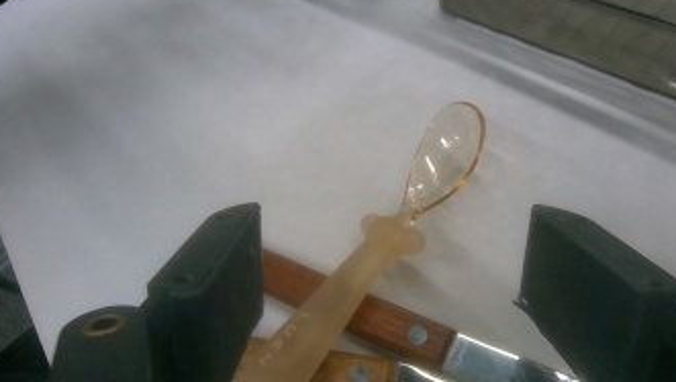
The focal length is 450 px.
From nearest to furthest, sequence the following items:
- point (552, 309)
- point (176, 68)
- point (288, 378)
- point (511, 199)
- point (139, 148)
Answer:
point (552, 309) → point (288, 378) → point (511, 199) → point (139, 148) → point (176, 68)

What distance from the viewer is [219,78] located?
0.249 meters

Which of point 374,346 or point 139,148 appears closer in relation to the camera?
point 374,346

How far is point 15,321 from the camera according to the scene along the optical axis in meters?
1.083

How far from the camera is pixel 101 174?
9.32 inches

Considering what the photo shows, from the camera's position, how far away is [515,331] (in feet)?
0.453

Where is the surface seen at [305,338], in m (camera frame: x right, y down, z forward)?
(-0.010, 0.043, 0.131)

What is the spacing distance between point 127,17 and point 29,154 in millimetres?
114

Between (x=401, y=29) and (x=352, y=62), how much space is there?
3.0 centimetres

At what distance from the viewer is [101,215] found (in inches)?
8.72

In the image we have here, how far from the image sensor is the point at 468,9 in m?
0.206

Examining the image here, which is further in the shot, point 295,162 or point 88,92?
point 88,92

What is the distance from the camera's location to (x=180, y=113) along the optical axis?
9.57 inches

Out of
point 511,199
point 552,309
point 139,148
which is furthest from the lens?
point 139,148

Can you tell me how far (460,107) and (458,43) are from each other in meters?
0.040

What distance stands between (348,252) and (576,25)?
123mm

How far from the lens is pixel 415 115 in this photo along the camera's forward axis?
0.639ft

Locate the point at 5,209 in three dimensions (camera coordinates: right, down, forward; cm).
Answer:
(-18.1, 1.0, 24.6)

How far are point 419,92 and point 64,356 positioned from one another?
17.3cm

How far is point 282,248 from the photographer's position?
180 millimetres

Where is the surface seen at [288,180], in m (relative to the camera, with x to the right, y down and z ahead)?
(-0.021, -0.004, 0.197)

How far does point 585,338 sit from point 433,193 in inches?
3.79

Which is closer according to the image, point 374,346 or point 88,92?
point 374,346
